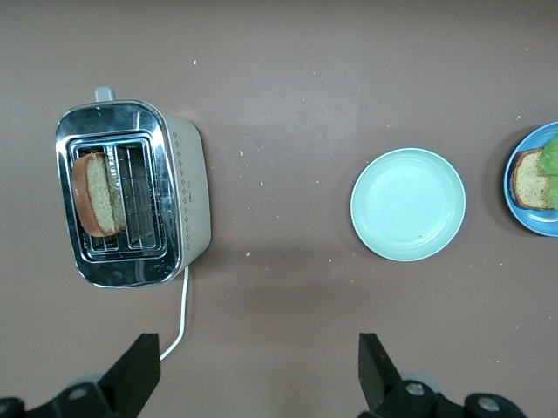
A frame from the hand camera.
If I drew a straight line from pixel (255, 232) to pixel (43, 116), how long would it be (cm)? around 44.2 centimetres
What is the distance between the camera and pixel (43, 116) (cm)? around 61.0 centimetres
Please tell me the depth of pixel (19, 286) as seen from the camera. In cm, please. around 65.7 centimetres
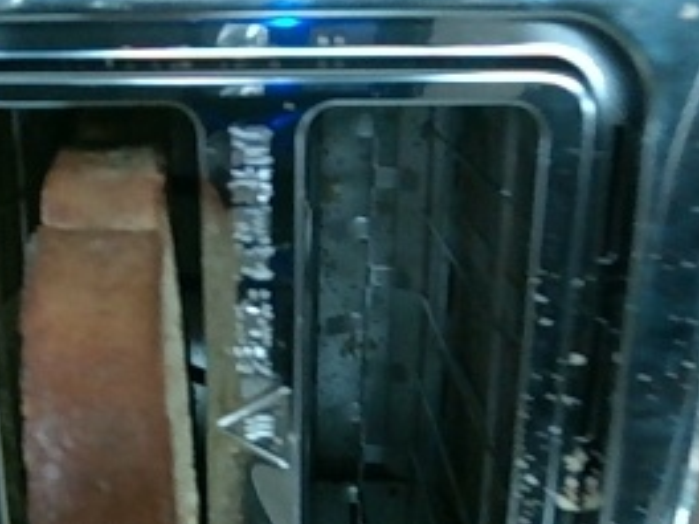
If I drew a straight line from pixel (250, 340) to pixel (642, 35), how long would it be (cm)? around 7.3 centimetres
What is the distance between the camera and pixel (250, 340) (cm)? around 16.6 centimetres
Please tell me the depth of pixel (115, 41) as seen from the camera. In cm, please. around 15.0 centimetres
